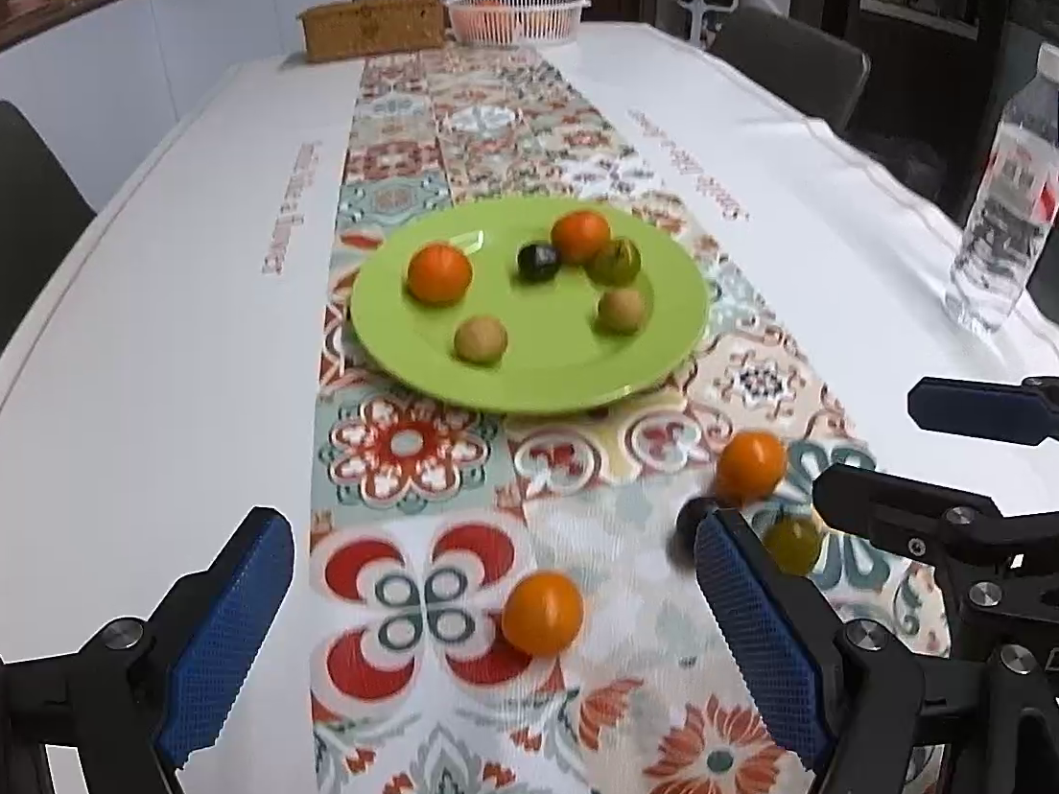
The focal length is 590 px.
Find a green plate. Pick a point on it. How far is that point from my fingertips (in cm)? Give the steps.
Where the fingertips would meet: at (492, 510), depth: about 13.1 cm
Green plate: at (406, 339), depth: about 32.9 cm
Ahead = object depth - fingertip depth = 32.9 - 13.1 = 19.8 cm
Right of the fingertips: about -4.9 cm
Down from the fingertips: about -4.4 cm
Distance = sqrt(ahead^2 + right^2 + down^2) = sqrt(19.8^2 + (-4.9)^2 + (-4.4)^2) = 20.9 cm
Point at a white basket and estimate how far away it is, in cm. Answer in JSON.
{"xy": [516, 15], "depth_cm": 89.5}
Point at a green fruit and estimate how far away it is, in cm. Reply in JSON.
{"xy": [791, 543], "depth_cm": 21.4}
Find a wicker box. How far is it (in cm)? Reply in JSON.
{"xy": [372, 28], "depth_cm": 90.5}
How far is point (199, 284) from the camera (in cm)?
41.5
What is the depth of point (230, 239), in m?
0.466
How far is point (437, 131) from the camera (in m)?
0.613
